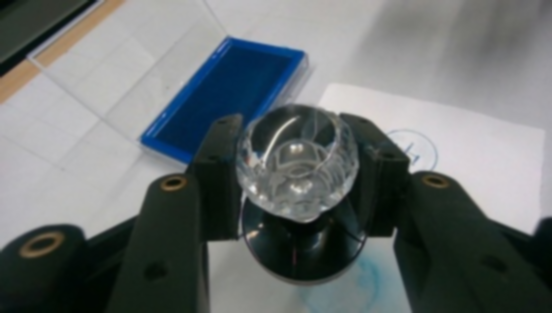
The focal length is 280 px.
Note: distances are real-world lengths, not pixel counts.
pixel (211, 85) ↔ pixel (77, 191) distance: 0.139 m
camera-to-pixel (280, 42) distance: 0.282 m
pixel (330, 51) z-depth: 0.263 m
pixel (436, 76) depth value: 0.225 m
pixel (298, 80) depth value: 0.247 m
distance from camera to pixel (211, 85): 0.244 m
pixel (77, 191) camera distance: 0.227 m
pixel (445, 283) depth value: 0.057 m
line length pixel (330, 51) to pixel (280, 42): 0.053 m
